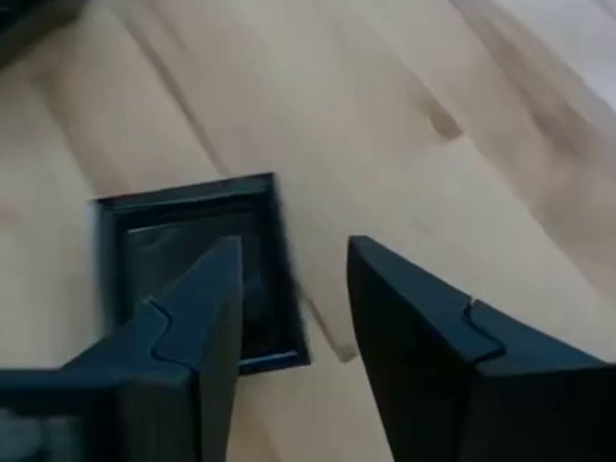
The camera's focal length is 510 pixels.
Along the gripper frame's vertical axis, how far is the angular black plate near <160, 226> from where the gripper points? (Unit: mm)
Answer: 22 down
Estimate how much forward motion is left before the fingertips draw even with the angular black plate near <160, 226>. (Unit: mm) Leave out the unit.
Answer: 64
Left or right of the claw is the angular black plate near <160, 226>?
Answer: left
